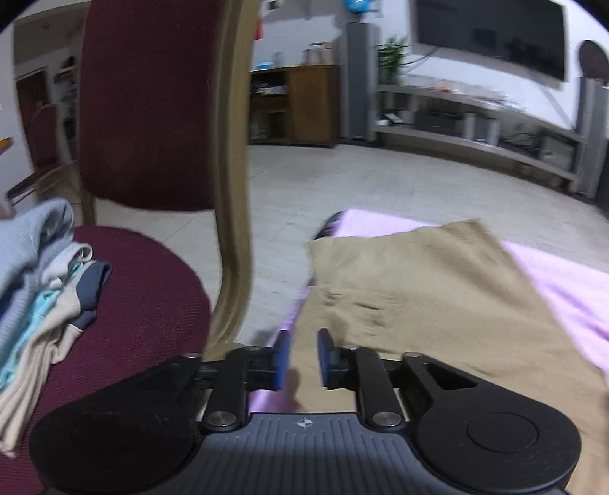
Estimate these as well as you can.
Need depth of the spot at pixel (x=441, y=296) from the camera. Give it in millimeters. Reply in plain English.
Looking through the camera, the spot at pixel (x=441, y=296) is about 249 mm away.
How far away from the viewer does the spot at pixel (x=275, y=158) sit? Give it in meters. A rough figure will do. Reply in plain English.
The estimated depth of the spot at pixel (x=275, y=158) from the camera is 1.90 m.
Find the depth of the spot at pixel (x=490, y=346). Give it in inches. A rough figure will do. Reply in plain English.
The distance from the camera to the spot at pixel (x=490, y=346) is 8 in.
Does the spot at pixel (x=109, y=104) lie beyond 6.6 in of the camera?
yes
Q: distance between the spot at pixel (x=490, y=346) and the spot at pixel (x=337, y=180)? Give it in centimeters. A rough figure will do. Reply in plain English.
The spot at pixel (x=490, y=346) and the spot at pixel (x=337, y=180) sit about 142 cm from each other.
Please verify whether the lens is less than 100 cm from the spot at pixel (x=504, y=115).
no
